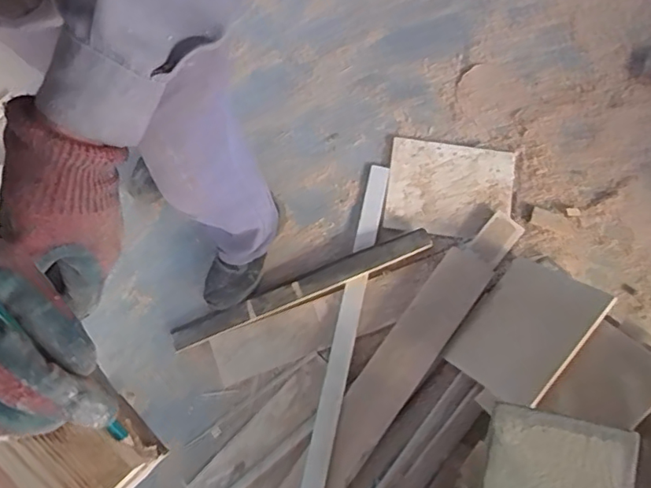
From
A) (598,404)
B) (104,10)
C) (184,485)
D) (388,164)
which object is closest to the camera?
(104,10)

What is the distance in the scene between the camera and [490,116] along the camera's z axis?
132.9cm

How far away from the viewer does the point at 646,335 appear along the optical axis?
1064 mm

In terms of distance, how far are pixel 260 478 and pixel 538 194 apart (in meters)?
0.901

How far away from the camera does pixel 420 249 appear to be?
1219 mm

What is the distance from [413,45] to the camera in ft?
4.551

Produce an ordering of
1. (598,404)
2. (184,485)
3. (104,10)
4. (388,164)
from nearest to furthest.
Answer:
(104,10) → (598,404) → (184,485) → (388,164)

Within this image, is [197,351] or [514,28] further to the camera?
[514,28]

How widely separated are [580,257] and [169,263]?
37.52 inches

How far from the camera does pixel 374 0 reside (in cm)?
141.8

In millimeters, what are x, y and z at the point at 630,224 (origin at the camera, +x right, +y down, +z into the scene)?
(725, -46, 1291)

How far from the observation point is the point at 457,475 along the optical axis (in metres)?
1.073

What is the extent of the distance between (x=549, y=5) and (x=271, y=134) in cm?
77.6

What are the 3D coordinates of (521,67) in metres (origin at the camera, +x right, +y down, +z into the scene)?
(0.494, -0.445, 1.366)

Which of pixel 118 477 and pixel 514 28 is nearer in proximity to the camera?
pixel 118 477

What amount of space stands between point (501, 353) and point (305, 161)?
62.5 cm

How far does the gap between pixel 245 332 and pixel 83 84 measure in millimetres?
943

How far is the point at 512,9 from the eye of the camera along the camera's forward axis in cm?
140.6

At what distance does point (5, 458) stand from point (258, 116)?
3.605 ft

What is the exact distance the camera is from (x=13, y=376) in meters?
0.252

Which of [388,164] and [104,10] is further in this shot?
[388,164]

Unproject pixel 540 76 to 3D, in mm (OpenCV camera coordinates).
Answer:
(538, -419, 1357)

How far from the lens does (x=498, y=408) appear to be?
0.852m
